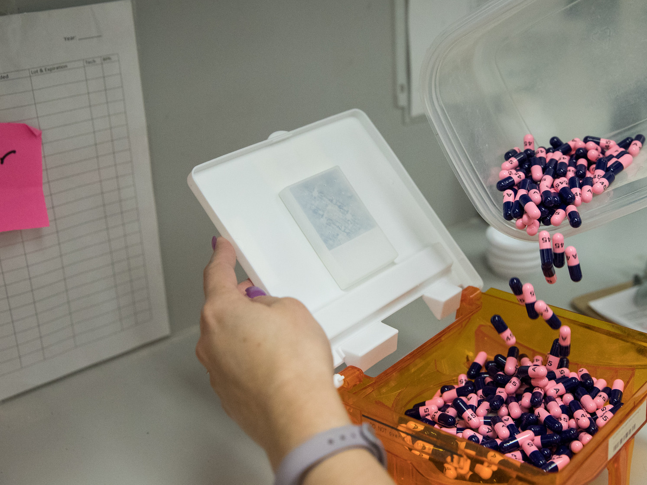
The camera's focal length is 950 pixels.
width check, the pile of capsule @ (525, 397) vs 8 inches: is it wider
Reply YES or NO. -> NO
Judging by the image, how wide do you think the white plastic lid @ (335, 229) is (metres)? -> About 0.104 metres
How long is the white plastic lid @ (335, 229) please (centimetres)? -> About 16.0 centimetres
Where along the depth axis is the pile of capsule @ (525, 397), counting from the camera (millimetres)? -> About 529 millimetres
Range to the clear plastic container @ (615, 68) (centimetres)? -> About 60.2 centimetres
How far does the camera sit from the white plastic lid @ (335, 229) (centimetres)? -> About 55.6 centimetres
